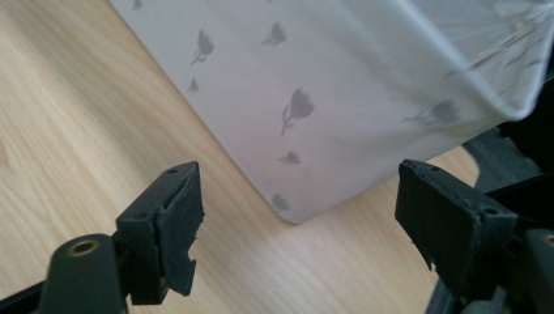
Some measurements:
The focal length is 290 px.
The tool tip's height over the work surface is 0.152 meters.
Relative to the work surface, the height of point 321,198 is 0.065 meters.
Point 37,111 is 0.000 meters above the work surface.
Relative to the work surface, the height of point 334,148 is 0.112 meters.
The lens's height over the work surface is 0.243 meters.
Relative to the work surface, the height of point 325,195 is 0.071 meters.
